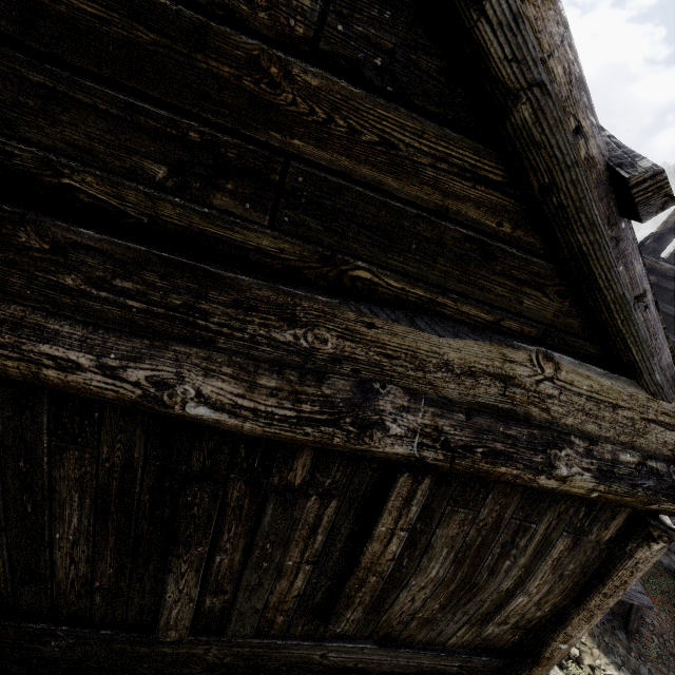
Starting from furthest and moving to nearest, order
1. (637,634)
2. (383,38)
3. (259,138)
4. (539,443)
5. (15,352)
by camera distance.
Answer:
(637,634), (539,443), (15,352), (259,138), (383,38)

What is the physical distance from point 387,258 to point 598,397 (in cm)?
150

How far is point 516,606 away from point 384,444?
7.57 ft

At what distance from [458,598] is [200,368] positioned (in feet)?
8.73

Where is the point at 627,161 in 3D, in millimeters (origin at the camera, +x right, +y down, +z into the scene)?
(1107, -672, 1291)

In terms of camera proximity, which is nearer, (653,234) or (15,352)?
(15,352)

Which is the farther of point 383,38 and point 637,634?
point 637,634

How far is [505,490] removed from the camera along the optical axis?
7.27 feet

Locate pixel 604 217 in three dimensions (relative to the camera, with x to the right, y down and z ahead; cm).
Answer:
(109, -49, 138)

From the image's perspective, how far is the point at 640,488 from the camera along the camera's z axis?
7.00 feet

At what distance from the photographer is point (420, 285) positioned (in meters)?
1.62

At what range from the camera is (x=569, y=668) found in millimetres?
6250

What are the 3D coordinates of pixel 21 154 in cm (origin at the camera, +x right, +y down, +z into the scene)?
(-120, -70, 129)

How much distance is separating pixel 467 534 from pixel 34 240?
2.93 metres

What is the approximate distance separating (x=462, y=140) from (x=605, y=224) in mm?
700

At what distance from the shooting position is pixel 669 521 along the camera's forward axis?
102 inches

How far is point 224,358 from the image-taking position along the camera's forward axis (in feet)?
5.32

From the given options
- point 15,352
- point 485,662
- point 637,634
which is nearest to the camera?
point 15,352

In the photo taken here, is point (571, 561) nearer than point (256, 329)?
No

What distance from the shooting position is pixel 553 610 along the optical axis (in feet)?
9.40

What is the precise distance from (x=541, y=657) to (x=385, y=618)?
1.61 metres

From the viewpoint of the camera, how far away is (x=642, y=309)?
167 centimetres

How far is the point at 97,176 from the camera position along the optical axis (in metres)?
1.33
